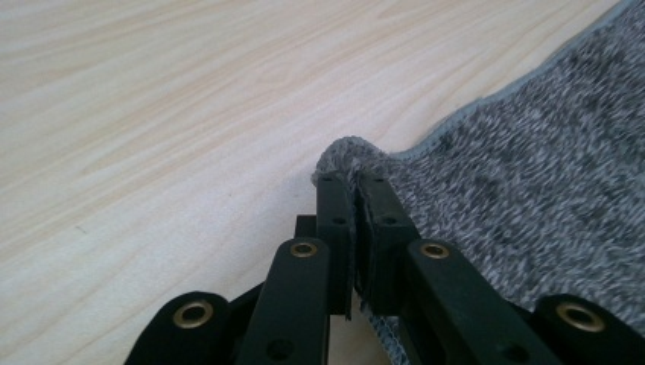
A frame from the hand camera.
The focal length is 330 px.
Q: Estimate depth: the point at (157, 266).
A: I'd estimate 13.1 cm.
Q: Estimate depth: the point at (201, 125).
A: I'd estimate 16.0 cm.
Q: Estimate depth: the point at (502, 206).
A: I'd estimate 13.8 cm.
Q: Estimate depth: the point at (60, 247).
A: I'd estimate 13.3 cm.
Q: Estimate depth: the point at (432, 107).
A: I'd estimate 17.0 cm.
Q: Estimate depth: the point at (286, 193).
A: I'd estimate 14.6 cm.
